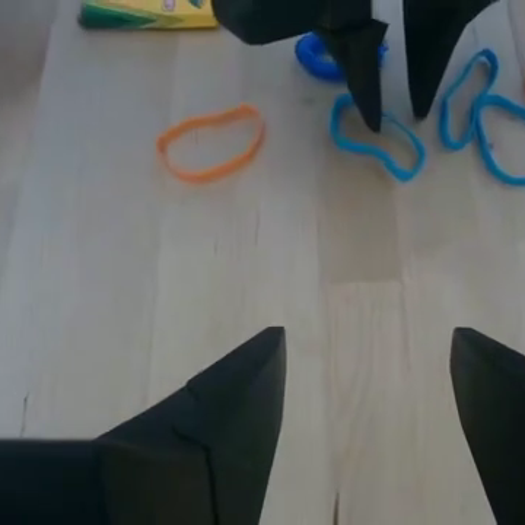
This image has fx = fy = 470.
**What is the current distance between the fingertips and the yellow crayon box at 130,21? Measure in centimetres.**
Around 32.6 centimetres

